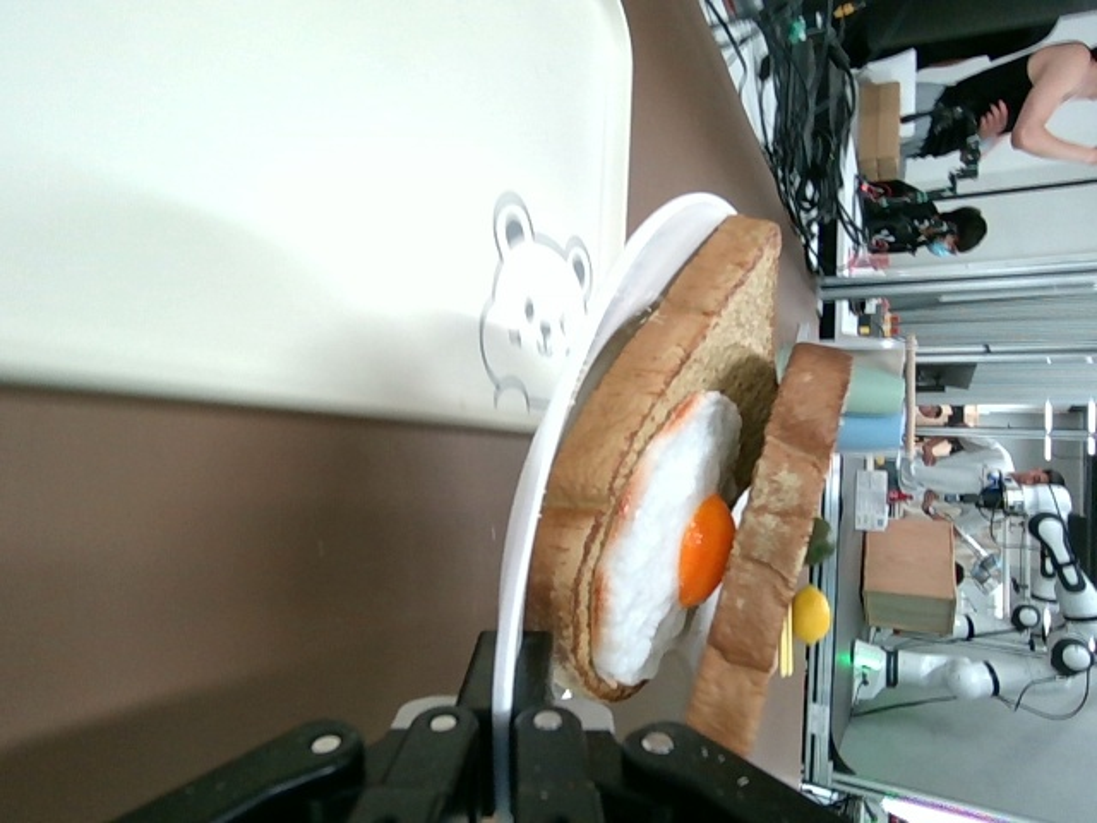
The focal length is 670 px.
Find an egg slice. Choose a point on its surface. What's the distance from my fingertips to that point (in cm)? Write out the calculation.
Where the fingertips would meet: pixel (512, 670), depth ≈ 16.4 cm
Egg slice: pixel (664, 558), depth ≈ 18.1 cm
Ahead = object depth - fingertip depth = 18.1 - 16.4 = 1.7 cm
Right of the fingertips ≈ 4.0 cm
Down from the fingertips ≈ -2.4 cm
Straight-line distance = √(ahead² + right² + down²) = √(1.7² + 4.0² + (-2.4)²) = 5.0 cm
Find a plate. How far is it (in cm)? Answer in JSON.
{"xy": [669, 239], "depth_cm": 17.9}
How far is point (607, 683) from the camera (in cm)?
18.2
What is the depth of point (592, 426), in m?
0.17
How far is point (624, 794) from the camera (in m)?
0.11
